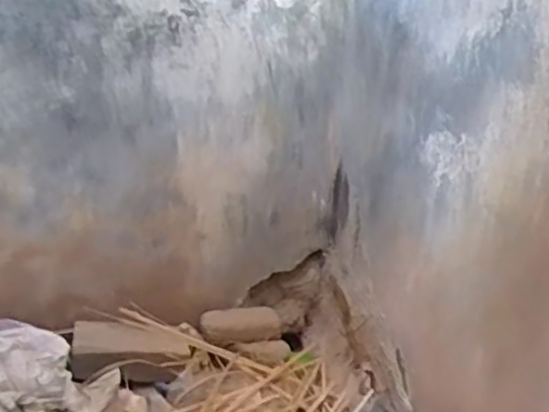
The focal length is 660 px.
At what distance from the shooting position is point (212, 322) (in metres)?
1.68

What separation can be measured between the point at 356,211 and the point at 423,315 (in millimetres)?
340

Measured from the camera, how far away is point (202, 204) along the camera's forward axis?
5.518 ft

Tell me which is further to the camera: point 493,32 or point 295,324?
point 295,324

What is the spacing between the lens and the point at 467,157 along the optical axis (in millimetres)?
1223

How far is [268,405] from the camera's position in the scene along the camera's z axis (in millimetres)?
1483

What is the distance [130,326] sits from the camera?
5.434 ft

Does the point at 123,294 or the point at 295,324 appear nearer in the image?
the point at 123,294

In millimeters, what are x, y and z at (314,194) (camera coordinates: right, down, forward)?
(107, -31, 1760)

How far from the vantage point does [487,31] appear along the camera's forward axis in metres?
1.12

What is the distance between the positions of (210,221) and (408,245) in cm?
50.3

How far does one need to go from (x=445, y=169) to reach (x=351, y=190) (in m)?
0.44

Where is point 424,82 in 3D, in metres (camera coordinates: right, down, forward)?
(0.297, -0.246, 1.323)

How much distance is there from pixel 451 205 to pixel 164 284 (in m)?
0.75

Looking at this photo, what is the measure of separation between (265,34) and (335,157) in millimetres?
358

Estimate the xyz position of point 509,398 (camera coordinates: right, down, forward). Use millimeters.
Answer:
(417, 341, 1185)

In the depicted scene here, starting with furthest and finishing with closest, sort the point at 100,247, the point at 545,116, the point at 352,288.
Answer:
the point at 352,288 > the point at 100,247 > the point at 545,116

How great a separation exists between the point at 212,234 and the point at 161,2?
2.014 feet

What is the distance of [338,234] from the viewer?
1.76 meters

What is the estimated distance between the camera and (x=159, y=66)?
156.6cm

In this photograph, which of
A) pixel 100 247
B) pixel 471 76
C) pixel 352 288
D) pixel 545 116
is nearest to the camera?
pixel 545 116

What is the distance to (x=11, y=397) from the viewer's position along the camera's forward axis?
1.35m

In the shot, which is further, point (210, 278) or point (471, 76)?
point (210, 278)
